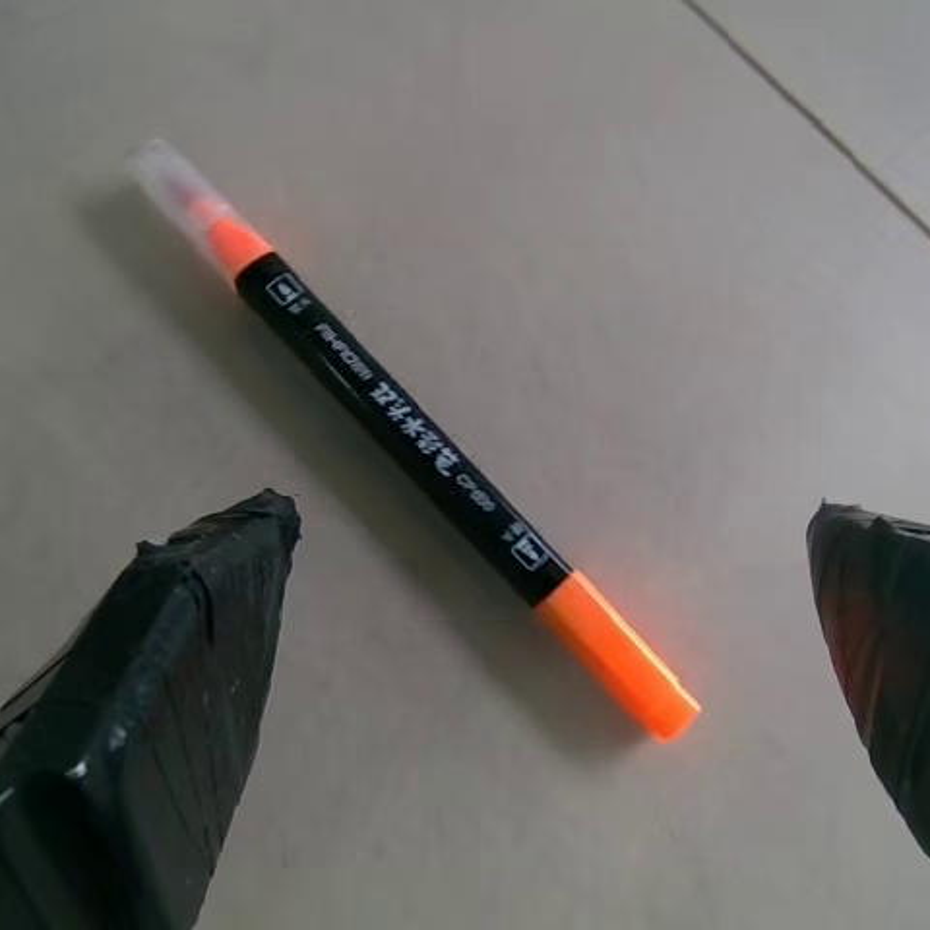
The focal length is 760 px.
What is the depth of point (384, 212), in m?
0.162
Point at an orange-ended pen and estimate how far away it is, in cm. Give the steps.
Location: (555, 589)
Endpoints: (143, 147), (684, 728)
Size in pixels = √((684 − 143)² + (728 − 147)²) = 794 px
Physical size ≈ 15.8 cm
Depth = focal length × physical size / size in pixels = 760 × 15.8 / 794 = 15.1 cm
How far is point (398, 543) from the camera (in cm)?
14.6
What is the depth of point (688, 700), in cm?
13.7
